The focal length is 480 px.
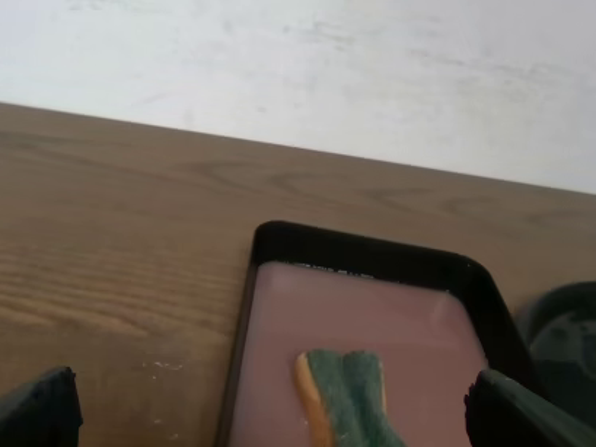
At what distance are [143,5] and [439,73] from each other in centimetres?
35.5

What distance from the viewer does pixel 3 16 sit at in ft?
1.696

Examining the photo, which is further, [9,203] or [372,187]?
[372,187]

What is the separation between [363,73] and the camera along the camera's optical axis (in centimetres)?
57.6

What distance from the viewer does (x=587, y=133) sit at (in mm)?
634

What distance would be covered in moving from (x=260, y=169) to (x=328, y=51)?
0.162m

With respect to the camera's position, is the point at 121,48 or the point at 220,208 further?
the point at 121,48

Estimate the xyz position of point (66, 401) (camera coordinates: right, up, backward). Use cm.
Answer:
(-4.4, -3.4, -8.8)

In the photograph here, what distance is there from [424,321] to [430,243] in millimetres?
130

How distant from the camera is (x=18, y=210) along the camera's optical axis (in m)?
0.391

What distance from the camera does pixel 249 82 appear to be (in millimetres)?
572

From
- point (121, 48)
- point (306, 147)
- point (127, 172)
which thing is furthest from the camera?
point (306, 147)

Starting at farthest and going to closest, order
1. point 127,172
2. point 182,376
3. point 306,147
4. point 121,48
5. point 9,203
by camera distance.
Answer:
point 306,147 → point 121,48 → point 127,172 → point 9,203 → point 182,376

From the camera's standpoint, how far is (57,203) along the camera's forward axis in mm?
411

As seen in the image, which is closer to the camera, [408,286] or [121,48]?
[408,286]

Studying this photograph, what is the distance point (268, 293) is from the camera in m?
0.357

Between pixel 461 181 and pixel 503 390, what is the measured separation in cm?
57.9

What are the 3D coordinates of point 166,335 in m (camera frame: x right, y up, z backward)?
(-0.087, -0.074, -0.310)

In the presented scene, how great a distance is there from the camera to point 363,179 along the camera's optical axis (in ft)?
1.891

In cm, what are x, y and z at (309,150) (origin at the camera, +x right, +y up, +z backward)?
(1.4, 9.5, -61.9)

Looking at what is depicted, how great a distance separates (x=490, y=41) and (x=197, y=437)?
0.533 metres

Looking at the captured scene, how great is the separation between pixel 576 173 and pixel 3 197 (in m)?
0.694

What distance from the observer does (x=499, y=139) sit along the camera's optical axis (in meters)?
0.631
